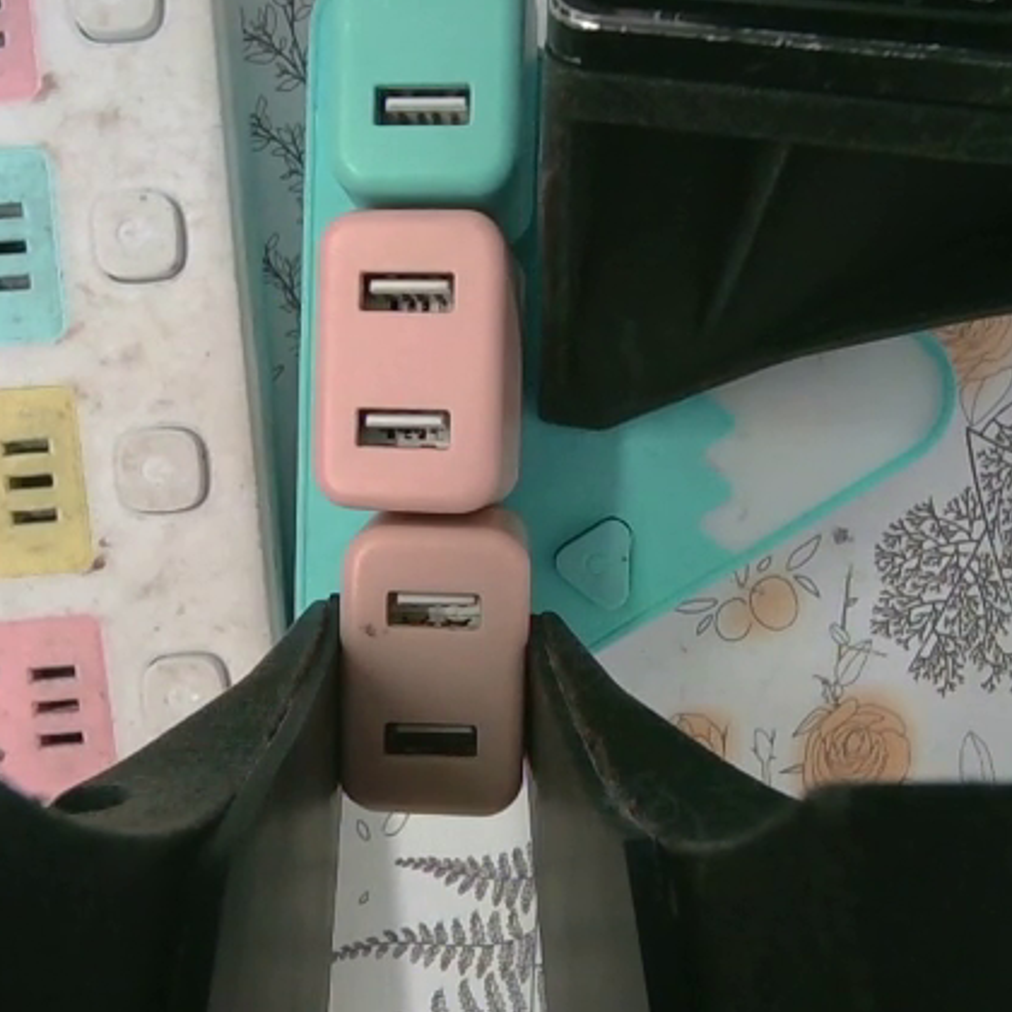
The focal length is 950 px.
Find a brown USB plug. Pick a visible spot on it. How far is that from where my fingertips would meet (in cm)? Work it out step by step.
Where the fingertips would meet: at (439, 629), depth ≈ 14.9 cm
Brown USB plug: at (434, 707), depth ≈ 12.6 cm
Ahead = object depth - fingertip depth = 12.6 - 14.9 = -2.3 cm
Right of the fingertips ≈ 0.0 cm
Down from the fingertips ≈ 0.8 cm
Straight-line distance = sqrt(ahead^2 + right^2 + down^2) = sqrt((-2.3)^2 + 0.0^2 + 0.8^2) = 2.4 cm
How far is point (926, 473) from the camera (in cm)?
21.6
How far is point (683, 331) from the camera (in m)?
0.138
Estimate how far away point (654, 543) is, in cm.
17.0
